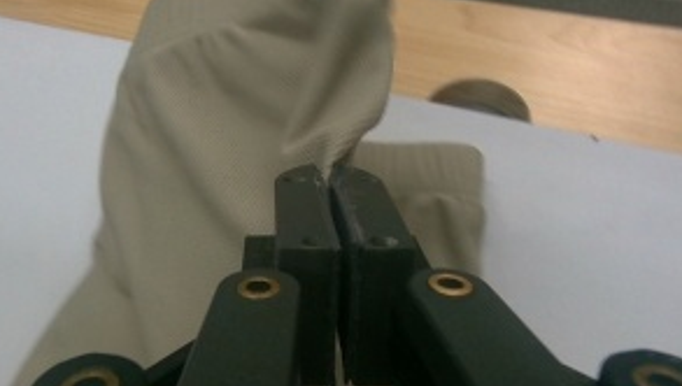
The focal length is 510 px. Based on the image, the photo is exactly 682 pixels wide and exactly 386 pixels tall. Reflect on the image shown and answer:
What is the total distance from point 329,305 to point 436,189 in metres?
0.13

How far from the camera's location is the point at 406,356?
7.7 centimetres

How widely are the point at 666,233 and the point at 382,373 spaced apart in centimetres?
16.2

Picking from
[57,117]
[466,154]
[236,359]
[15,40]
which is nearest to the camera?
[236,359]

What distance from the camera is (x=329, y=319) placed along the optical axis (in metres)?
0.08

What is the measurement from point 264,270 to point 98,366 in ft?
0.09

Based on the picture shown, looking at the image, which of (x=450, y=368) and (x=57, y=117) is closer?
(x=450, y=368)

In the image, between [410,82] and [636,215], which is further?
[410,82]

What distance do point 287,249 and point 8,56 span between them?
0.946 feet

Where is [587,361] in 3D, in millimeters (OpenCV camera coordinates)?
(81, 56, 173)

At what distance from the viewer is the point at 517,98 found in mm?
267

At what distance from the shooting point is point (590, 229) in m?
0.20

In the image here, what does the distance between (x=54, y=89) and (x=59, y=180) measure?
0.216 ft

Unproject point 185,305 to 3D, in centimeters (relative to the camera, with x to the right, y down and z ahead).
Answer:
(-5.1, 3.7, 16.0)

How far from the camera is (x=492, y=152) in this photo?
0.22m

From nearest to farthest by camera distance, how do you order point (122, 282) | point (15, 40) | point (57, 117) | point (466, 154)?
point (122, 282) < point (466, 154) < point (57, 117) < point (15, 40)

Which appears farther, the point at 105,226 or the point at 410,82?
the point at 410,82

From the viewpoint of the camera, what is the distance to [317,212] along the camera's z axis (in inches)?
3.69

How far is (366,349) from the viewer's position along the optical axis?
0.266ft

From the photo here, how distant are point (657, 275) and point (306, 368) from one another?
6.24 inches

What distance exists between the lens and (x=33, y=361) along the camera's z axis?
177 mm

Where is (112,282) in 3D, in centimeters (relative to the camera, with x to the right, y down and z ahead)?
(-8.9, 3.5, 18.7)

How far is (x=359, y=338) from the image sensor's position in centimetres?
8.1
